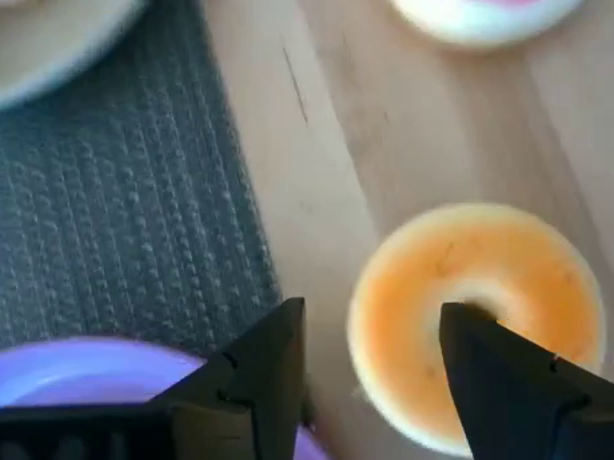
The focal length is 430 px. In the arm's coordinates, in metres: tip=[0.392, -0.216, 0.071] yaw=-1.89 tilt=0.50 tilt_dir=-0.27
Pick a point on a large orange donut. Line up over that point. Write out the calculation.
Large orange donut: pixel (538, 286)
Going straight down, the gripper lands at: (373, 316)
Gap right in the image ≈ 0.055 m
Gap up in the image ≈ 0.010 m
Image right, in the arm's axes = (cos(yaw), sin(yaw)) = (cos(-1.89), sin(-1.89)) = (-0.314, -0.949)
Image up, in the arm's axes = (-sin(yaw), cos(yaw)) = (0.949, -0.314)
Move = gap right × image right + gap up × image up = 0.055 × (-0.314, -0.949) + 0.010 × (0.949, -0.314) = (-0.008, -0.055) m
Goal = tip + move = (0.392, -0.216) + (-0.008, -0.055) = (0.384, -0.271) m
Distance to move = √((-0.008)² + (-0.055)²) = 0.056 m
Lined up before moving (within 0.02 m)? 0.056 ≥ 0.02, so no
